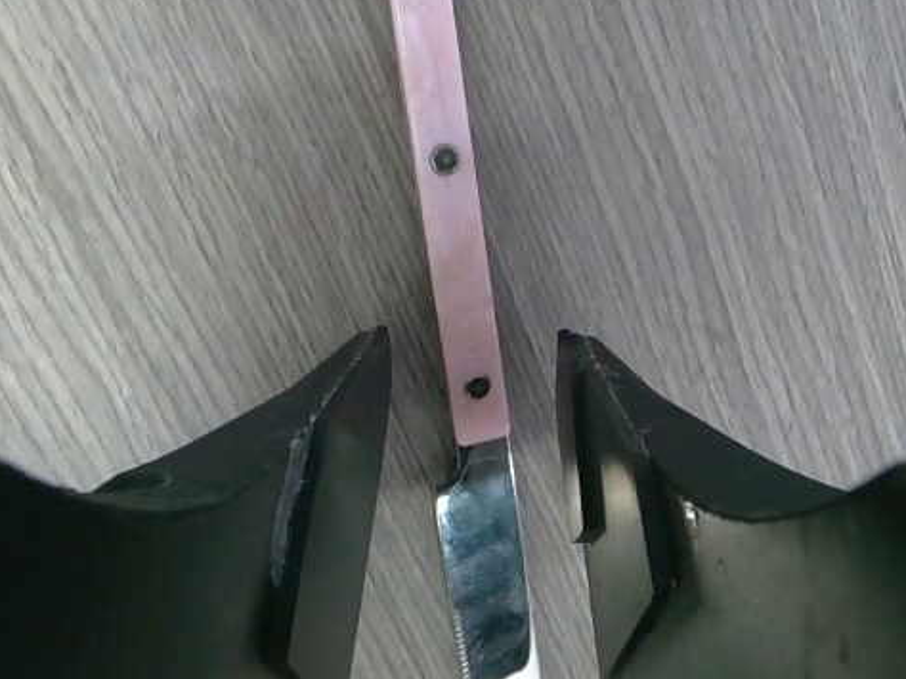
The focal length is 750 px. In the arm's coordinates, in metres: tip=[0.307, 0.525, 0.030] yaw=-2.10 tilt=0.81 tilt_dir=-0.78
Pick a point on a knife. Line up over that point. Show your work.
Knife: pixel (476, 505)
Going straight down, the gripper lands at: (466, 349)
Offset right in the picture ≈ 0.004 m
Offset up in the picture ≈ -0.034 m
Picture right, in the arm's axes = (cos(yaw), sin(yaw)) = (cos(-2.10), sin(-2.10)) = (-0.505, -0.863)
Picture up, in the arm's axes = (-sin(yaw), cos(yaw)) = (0.863, -0.505)
Move = offset right · picture right + offset up · picture up = 0.004 · (-0.505, -0.863) + (-0.034) · (0.863, -0.505) = (-0.031, 0.014) m
Goal = tip + move = (0.307, 0.525) + (-0.031, 0.014) = (0.276, 0.539) m
Length of the move = √((-0.031)² + 0.014²) = 0.034 m
Lined up before moving (within 0.02 m)? 0.034 ≥ 0.02, so no
